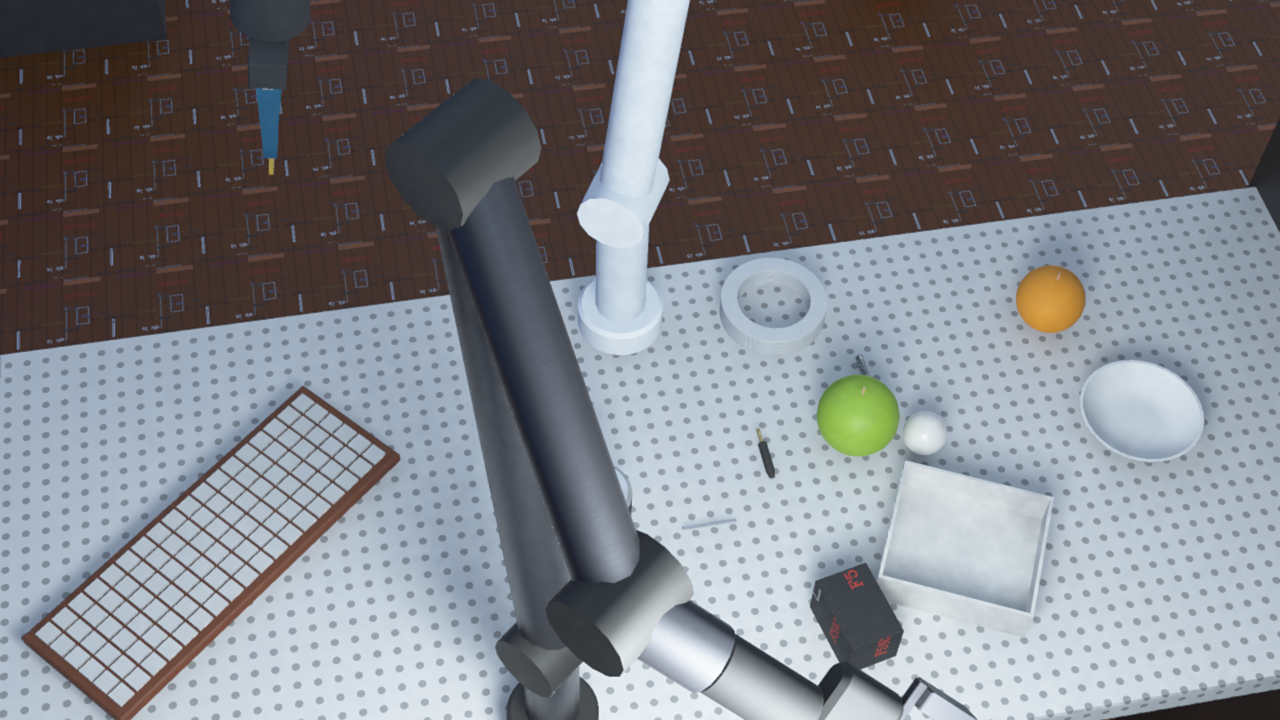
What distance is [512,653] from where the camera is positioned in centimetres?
142.6

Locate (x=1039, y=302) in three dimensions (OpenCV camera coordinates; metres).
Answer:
(0.404, -0.058, 1.809)

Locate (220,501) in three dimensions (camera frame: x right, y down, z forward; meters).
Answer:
(-0.396, 0.134, 1.687)

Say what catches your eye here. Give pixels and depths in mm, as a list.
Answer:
- bowl [1141, 411]: 1793 mm
- tray [965, 548]: 1695 mm

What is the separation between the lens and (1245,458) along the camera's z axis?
1768mm

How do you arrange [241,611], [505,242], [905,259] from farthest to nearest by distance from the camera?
1. [905,259]
2. [241,611]
3. [505,242]

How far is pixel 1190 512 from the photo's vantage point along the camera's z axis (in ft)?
5.67

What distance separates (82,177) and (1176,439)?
2121mm

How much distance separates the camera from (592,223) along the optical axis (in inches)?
65.91

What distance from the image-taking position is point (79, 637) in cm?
160.0

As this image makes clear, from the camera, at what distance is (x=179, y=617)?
5.295ft

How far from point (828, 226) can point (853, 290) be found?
1.30 meters

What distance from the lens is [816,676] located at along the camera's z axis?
1.61 metres

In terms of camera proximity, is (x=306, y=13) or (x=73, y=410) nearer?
(x=306, y=13)

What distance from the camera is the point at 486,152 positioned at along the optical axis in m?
1.01

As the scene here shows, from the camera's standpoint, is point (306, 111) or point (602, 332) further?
point (306, 111)

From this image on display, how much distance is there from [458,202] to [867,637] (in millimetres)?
735

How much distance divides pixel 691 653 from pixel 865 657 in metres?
0.56
